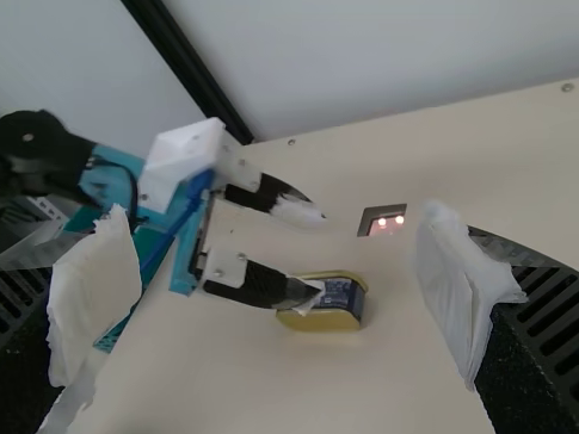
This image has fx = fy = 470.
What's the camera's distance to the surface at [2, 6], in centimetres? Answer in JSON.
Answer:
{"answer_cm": 94.1}
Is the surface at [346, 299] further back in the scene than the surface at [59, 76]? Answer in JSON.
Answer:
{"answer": false}
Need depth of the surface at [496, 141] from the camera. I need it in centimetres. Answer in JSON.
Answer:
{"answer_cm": 61.0}
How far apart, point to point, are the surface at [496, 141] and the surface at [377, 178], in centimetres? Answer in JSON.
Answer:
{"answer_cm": 16.4}
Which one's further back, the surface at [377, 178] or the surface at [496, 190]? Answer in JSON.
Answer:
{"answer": "surface at [377, 178]"}
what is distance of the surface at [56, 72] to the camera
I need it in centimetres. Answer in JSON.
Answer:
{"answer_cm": 103.6}
